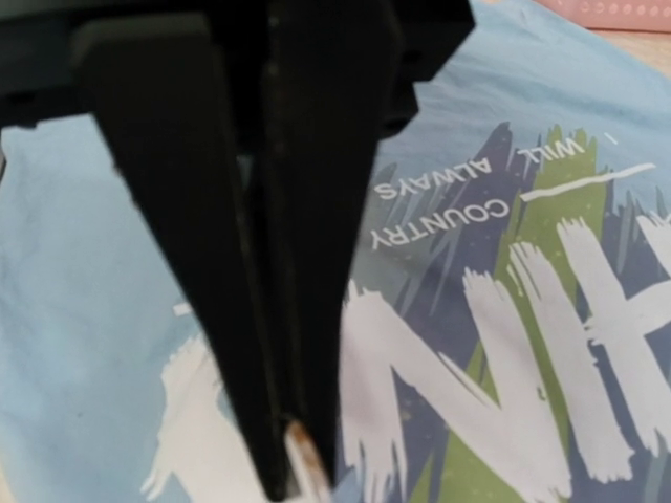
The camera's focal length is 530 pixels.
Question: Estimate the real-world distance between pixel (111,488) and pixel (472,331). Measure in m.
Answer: About 0.141m.

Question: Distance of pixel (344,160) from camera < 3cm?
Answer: no

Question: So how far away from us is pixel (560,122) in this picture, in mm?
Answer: I'd say 312mm.

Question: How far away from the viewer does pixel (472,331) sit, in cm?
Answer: Roughly 20.1cm.

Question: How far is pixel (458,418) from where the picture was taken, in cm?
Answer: Looks like 17.4cm.

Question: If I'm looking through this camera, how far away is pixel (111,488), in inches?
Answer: Maybe 6.2in.

